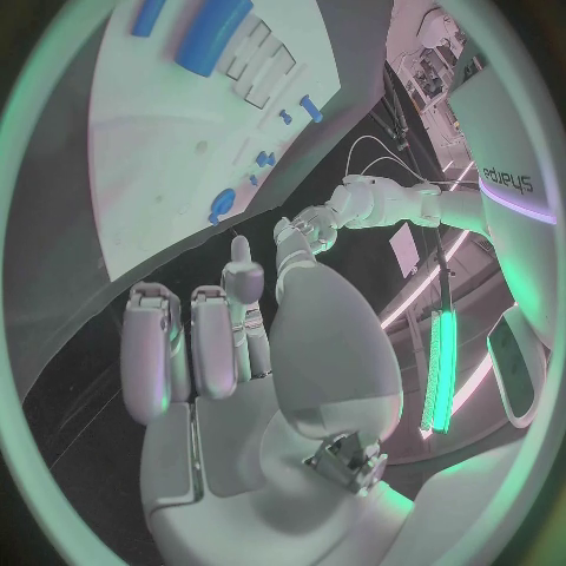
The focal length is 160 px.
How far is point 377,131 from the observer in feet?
1.641

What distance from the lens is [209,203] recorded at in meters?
0.286

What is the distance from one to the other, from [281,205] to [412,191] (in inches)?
24.63

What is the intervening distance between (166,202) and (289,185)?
56.3 cm

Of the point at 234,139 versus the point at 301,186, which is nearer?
the point at 234,139

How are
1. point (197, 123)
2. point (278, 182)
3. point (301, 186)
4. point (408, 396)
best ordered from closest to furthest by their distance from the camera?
point (197, 123) < point (278, 182) < point (301, 186) < point (408, 396)

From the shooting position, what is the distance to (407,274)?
96.8 centimetres

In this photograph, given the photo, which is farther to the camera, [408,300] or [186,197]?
[408,300]

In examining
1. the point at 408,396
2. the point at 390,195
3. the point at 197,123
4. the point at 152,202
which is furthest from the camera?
the point at 408,396

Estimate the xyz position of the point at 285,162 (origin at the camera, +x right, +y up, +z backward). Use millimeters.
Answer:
(25, 276, -404)

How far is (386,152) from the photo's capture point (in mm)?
533

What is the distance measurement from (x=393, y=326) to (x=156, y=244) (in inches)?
130.18

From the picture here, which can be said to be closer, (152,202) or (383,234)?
(152,202)

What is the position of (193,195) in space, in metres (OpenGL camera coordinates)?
(-0.138, 0.116, -0.226)

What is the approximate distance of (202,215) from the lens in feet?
0.989

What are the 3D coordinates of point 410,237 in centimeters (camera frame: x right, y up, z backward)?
(97.9, 26.3, -90.2)

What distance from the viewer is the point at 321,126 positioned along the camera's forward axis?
0.348m

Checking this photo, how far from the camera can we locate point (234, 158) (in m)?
0.230

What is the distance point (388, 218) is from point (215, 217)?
0.449m

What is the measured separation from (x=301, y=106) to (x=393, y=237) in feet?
3.438

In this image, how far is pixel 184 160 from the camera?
0.155 metres

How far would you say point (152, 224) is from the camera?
19.3cm

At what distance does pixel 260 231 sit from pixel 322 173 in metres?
0.458
